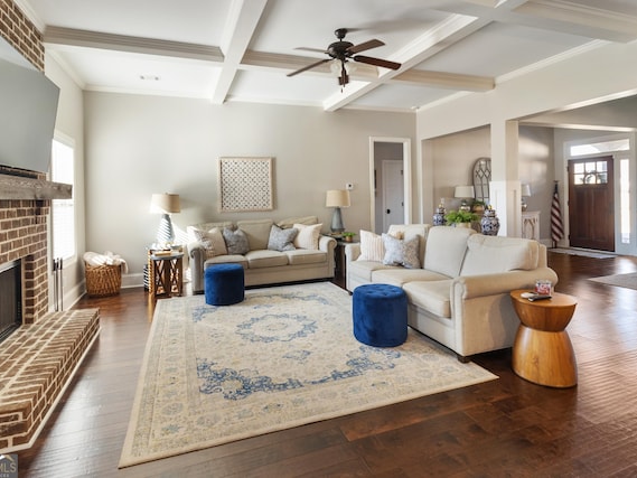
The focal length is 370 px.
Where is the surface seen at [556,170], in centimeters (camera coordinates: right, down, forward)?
(566, -162, 898)

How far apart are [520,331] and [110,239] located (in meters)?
5.24

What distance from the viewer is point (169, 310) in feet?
13.6

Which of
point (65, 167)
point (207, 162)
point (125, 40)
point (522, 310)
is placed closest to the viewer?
point (522, 310)

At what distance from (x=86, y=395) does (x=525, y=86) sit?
5.89m

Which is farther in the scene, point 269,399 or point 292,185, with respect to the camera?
point 292,185

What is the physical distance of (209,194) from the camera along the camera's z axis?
5815mm

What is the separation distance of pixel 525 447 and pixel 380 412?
72 cm

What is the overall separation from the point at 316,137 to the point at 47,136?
4.23 meters

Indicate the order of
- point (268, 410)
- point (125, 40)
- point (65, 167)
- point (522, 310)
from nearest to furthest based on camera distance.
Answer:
point (268, 410), point (522, 310), point (125, 40), point (65, 167)

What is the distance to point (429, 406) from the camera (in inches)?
86.6

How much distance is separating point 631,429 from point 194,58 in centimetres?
466

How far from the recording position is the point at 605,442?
1877mm

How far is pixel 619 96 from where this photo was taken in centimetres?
424

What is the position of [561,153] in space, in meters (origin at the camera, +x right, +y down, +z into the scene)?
(5.68, -1.99, 8.85)

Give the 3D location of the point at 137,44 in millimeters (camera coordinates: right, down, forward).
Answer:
(-1881, -2017, 3740)

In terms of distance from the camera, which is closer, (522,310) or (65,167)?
(522,310)

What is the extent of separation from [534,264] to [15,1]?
182 inches

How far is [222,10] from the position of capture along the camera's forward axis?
3.23m

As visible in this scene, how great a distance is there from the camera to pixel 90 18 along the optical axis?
3.31 meters

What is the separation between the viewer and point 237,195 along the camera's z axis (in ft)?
19.6

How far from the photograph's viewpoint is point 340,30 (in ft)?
12.1

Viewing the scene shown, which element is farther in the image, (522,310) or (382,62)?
(382,62)
